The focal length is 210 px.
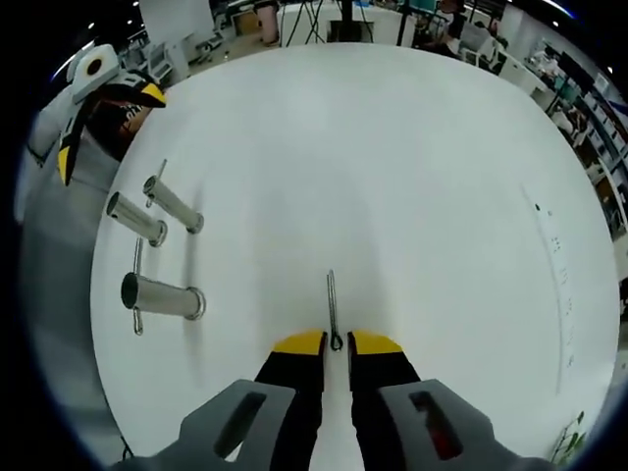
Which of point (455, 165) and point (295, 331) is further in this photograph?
point (455, 165)

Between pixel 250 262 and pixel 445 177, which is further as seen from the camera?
pixel 445 177

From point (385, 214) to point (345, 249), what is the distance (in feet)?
0.134

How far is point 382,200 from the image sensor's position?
155mm

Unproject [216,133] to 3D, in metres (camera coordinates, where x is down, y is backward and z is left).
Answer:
(-0.123, -0.193, 0.128)

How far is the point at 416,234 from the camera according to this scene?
5.72 inches

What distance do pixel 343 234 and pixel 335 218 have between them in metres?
0.014

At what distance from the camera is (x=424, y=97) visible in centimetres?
21.9

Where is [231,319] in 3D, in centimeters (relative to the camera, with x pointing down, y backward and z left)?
(5.4, -12.5, 6.6)

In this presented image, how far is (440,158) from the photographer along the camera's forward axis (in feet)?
0.571

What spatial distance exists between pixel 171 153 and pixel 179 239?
5.25 inches

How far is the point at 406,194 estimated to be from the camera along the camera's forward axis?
15.8cm

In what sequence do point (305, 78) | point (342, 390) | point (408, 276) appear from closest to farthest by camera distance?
point (342, 390) < point (408, 276) < point (305, 78)

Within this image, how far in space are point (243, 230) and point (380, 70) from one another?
0.327m

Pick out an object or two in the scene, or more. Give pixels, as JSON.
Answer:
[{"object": "loose wire cotter pin", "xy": [332, 300]}]

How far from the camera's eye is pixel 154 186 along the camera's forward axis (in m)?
0.092

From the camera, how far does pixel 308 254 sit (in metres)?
0.141

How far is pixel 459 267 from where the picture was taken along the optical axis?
135mm
